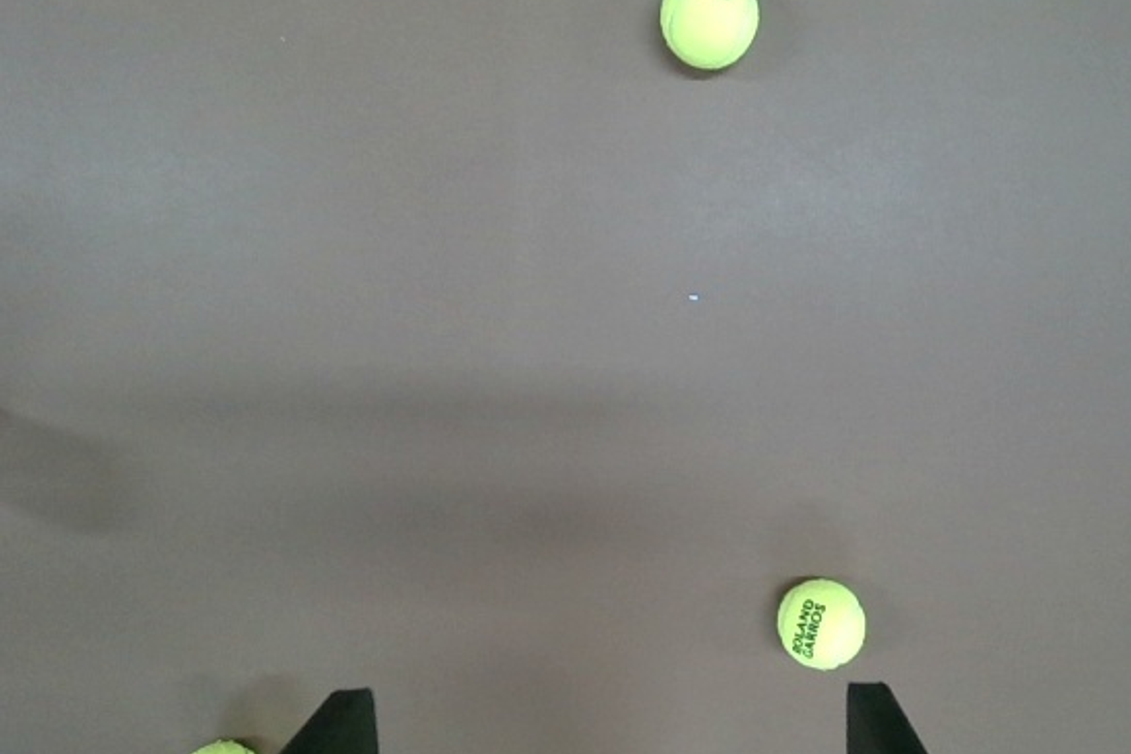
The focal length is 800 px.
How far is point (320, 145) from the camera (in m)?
0.609
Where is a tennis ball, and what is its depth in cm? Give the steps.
Location: (708, 9)
Edges: (661, 15), (758, 15)
Size in pixels = 758 - 661 = 97 px
Actual size ≈ 6.7 cm
Distance = focal length · actual size / size in pixels = 800 · 6.7 / 97 = 55.3 cm
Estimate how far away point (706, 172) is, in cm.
60.8
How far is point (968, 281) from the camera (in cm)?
61.8
